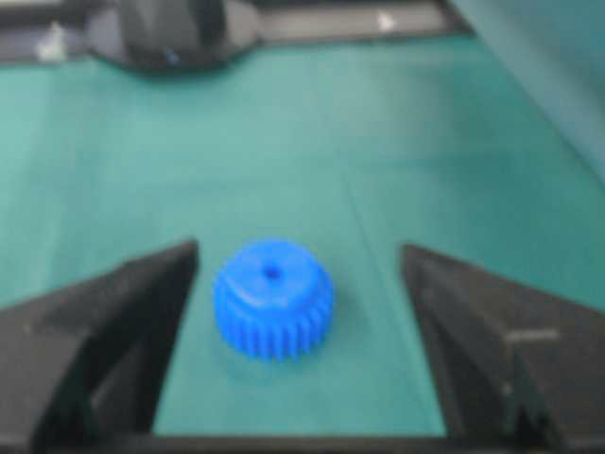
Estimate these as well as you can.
Q: Where along the depth axis is the surface at [149, 299], counting from the camera, in centimetres? Answer in JSON.
A: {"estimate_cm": 12.0}
Q: please estimate depth for the surface at [144, 190]
Measure in centimetres. Answer in JSON.
A: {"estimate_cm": 53.2}
Q: Which lies at the greater depth: the surface at [600, 215] or the surface at [443, 331]? Answer in JSON.
A: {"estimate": "surface at [600, 215]"}
Q: At what distance from the camera does the surface at [590, 285] appear, in centimetres? Answer in JSON.
A: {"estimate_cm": 45.1}
Q: Need depth of the surface at [216, 217] from the camera. Measure in centimetres. Answer in JSON.
A: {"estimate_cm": 50.7}
Q: From the viewpoint of this shot, is the surface at [340, 412] under 90 centimetres away? Answer in JSON.
A: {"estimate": true}
